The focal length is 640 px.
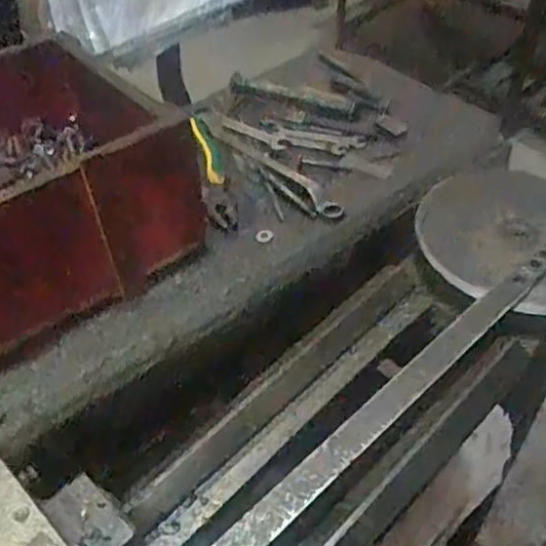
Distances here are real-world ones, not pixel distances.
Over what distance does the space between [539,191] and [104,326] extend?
0.446 metres

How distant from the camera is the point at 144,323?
1.998ft

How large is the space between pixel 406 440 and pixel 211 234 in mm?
306

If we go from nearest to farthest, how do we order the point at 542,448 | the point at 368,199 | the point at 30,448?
the point at 30,448 < the point at 368,199 < the point at 542,448

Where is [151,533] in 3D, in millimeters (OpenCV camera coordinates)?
(-88, 189, 469)

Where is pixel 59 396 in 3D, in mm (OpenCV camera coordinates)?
(-187, 108, 566)

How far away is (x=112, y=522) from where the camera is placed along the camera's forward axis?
448mm

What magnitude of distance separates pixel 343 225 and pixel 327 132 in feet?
0.548

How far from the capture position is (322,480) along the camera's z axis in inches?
17.88

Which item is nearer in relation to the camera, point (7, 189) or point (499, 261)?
point (499, 261)

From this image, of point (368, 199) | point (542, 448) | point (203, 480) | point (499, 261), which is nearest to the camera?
point (203, 480)

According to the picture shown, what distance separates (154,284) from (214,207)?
0.125m

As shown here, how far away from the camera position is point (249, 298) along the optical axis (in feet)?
2.084

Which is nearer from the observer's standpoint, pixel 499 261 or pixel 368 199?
pixel 499 261

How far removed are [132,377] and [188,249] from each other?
147 millimetres

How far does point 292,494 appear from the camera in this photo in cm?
44.9

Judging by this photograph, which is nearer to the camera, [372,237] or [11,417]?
[11,417]

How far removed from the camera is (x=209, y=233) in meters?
0.684

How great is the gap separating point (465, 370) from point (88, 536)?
0.309 metres

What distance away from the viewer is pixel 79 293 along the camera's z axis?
0.596 metres

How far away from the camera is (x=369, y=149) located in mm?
806

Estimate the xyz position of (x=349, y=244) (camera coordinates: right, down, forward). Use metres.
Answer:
(0.081, -0.030, 0.679)

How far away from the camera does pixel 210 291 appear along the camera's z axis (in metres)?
0.635
